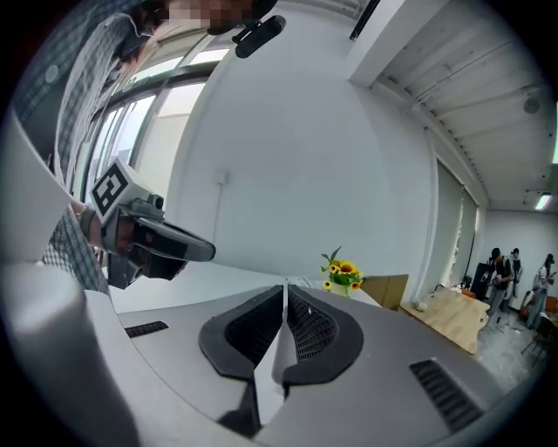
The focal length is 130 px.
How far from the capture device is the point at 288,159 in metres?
0.762

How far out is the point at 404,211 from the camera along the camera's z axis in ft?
2.917

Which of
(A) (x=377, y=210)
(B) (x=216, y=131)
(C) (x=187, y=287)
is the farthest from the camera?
(A) (x=377, y=210)

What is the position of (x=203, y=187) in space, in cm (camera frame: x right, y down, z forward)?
(-49.9, -22.2, 72.9)

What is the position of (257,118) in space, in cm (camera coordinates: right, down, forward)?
(-17.3, -68.4, 72.1)

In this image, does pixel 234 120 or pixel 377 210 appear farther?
pixel 377 210

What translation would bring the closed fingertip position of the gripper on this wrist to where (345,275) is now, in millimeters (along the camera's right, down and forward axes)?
(238, 144, 346)

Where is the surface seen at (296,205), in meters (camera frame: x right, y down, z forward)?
(0.071, -0.105, 0.787)

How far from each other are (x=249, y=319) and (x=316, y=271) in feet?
2.766

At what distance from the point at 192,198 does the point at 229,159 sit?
341 mm

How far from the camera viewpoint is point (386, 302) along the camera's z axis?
91.6 centimetres

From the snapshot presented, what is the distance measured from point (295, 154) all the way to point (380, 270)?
1.084 meters

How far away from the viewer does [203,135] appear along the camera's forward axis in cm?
69.6

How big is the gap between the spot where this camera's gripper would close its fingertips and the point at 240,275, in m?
0.573

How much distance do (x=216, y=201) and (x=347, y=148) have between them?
931 millimetres

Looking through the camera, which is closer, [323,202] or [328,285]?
[328,285]

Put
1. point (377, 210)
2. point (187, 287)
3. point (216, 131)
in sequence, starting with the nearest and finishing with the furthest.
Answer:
point (187, 287) < point (216, 131) < point (377, 210)

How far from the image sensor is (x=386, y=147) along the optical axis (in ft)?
2.718

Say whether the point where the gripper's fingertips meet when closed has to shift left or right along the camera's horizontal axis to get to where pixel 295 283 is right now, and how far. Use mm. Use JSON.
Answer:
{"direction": "right", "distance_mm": 51}

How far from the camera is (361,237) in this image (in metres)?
0.850

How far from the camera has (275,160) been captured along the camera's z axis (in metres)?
0.756

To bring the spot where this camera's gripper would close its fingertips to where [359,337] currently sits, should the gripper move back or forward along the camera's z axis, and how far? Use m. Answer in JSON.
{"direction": "back", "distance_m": 0.067}

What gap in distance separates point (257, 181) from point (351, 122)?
2.727 feet

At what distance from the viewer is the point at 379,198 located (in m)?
0.848

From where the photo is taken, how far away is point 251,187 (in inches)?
29.76

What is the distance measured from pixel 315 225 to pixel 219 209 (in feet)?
1.958

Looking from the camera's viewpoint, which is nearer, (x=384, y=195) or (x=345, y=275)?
(x=345, y=275)
